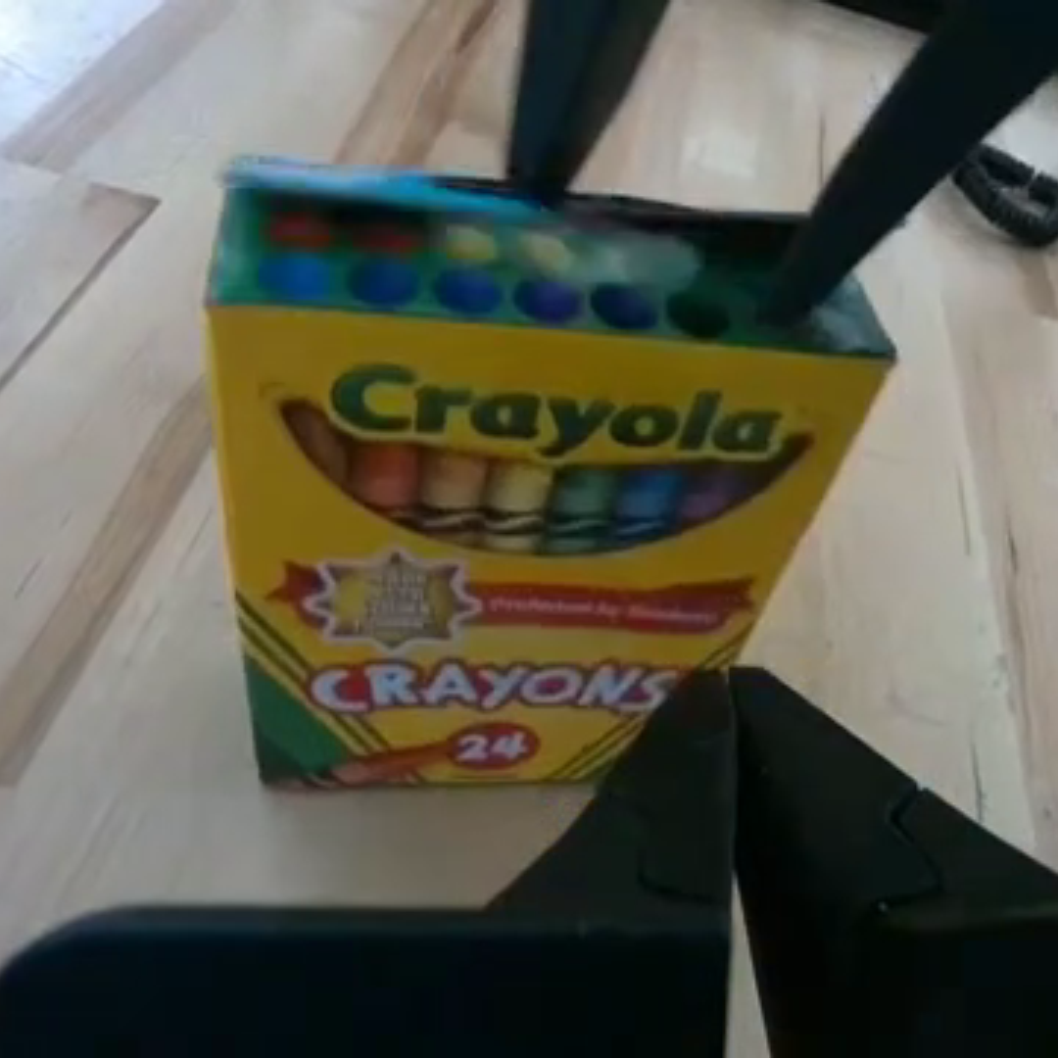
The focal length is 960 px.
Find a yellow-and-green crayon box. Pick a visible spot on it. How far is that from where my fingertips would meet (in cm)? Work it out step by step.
Where the fingertips would meet: at (731, 705), depth ≈ 11.0 cm
Yellow-and-green crayon box: at (533, 442), depth ≈ 10.3 cm
Ahead = object depth - fingertip depth = 10.3 - 11.0 = -0.7 cm
Right of the fingertips ≈ -2.2 cm
Down from the fingertips ≈ -2.9 cm
Straight-line distance = √(ahead² + right² + down²) = √((-0.7)² + (-2.2)² + (-2.9)²) = 3.7 cm
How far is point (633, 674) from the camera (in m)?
0.140
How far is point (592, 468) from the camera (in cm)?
10.7
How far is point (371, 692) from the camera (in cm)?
13.5
